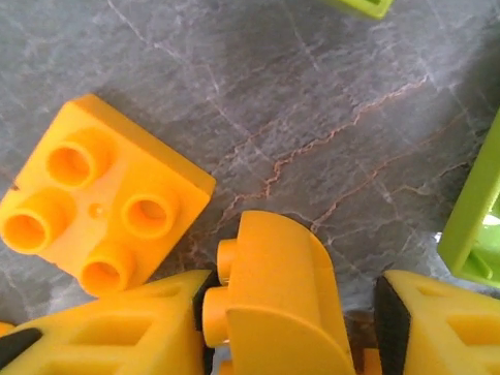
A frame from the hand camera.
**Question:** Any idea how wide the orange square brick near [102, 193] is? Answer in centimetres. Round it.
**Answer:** 3 cm

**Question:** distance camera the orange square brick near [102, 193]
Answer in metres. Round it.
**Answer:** 0.08 m

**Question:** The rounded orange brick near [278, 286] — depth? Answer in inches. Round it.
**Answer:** 3 in

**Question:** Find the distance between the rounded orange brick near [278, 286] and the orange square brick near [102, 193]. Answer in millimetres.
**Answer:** 38 mm

